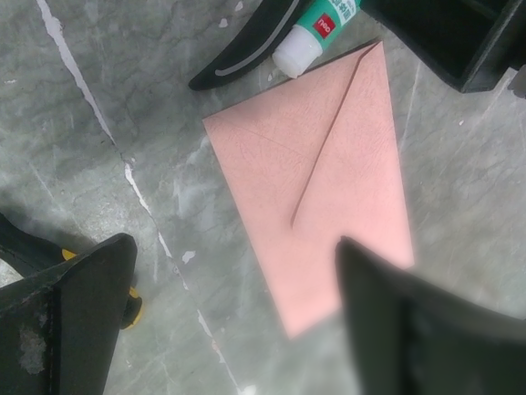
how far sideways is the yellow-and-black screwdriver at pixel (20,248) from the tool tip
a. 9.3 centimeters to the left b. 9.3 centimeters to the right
a
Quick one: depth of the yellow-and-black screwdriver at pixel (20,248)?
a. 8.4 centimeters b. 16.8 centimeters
b
